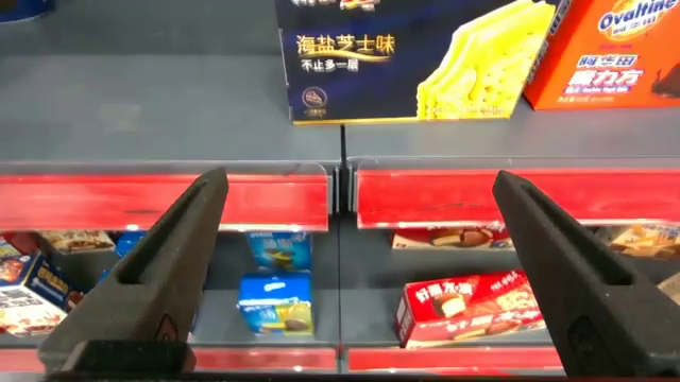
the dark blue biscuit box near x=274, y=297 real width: 0.097 m
